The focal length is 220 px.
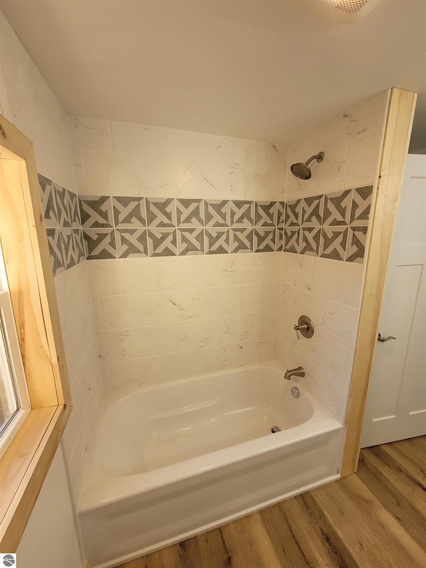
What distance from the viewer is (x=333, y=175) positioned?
1317 mm

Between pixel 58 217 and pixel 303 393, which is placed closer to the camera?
pixel 58 217

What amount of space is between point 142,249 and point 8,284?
84cm

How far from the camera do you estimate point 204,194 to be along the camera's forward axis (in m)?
1.57

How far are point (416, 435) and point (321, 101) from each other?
7.86 feet

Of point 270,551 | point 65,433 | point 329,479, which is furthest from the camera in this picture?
point 329,479

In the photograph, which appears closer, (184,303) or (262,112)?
(262,112)

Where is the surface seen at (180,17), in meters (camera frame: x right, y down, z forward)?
(-0.10, -0.78, 0.66)

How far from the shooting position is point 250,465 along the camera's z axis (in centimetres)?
121

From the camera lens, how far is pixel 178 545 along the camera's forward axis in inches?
45.8

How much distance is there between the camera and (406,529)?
1.19 m

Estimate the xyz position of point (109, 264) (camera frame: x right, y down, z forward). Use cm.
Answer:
(-68, -13, 149)

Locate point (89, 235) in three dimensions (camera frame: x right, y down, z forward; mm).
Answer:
(-779, -306, 1418)

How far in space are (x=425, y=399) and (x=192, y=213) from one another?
2186 mm

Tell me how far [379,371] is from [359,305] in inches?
25.1

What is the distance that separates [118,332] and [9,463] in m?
0.95

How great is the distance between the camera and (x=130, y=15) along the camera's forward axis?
0.66 m

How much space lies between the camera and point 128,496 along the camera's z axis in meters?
1.02

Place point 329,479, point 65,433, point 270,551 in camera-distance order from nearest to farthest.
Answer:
point 65,433 → point 270,551 → point 329,479

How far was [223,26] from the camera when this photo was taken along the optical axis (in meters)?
0.69

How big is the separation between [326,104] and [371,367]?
145 centimetres

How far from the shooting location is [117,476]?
114 cm
